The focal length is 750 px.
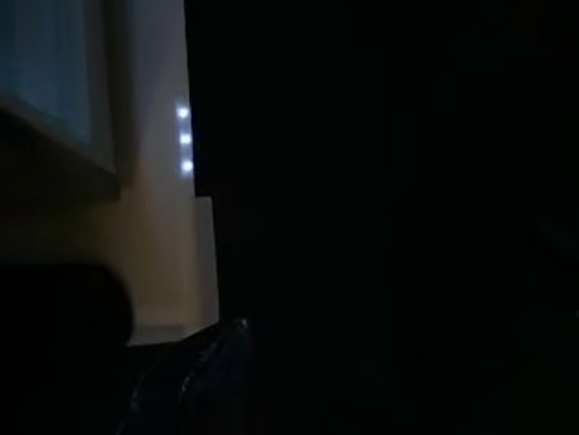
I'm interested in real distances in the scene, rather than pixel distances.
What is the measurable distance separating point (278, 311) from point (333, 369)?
64mm

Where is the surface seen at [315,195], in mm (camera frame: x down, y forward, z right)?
(-17, 591, 21)

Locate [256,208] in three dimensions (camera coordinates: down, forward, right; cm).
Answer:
(-0.7, 59.1, -2.5)

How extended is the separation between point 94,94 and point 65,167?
0.08 metres

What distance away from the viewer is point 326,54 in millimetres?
598

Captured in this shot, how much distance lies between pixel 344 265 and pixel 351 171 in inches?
2.95

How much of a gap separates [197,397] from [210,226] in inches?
19.98

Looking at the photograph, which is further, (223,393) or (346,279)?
(346,279)

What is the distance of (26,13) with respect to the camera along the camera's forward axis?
1.721ft

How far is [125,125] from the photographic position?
596 millimetres

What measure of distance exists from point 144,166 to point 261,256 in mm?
113

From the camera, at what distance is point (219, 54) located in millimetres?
598

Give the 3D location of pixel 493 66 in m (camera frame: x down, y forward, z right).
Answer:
(-0.122, 0.589, 0.165)

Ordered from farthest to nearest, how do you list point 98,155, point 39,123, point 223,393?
point 98,155
point 39,123
point 223,393

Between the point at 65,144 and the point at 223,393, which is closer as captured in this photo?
the point at 223,393

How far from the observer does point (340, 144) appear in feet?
1.95

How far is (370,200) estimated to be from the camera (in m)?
0.59

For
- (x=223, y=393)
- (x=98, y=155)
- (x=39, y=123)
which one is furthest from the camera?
(x=98, y=155)

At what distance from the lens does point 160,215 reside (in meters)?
0.59

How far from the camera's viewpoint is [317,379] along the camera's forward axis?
1.900 ft

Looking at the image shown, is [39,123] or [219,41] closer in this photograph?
[39,123]

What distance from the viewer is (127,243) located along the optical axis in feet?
1.93

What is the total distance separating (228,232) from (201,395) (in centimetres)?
50.4
